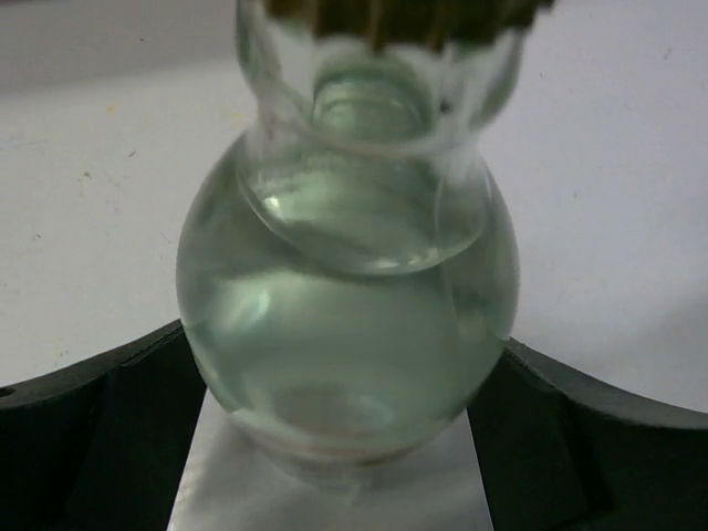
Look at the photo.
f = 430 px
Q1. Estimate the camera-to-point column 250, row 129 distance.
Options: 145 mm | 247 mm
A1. 247 mm

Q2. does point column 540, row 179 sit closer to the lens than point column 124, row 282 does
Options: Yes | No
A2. No

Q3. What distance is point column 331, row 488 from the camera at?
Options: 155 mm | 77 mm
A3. 155 mm

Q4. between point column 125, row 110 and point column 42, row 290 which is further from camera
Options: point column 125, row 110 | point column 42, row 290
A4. point column 125, row 110

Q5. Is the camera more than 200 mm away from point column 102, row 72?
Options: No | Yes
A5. Yes

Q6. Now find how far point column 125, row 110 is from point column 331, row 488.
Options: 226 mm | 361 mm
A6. 226 mm

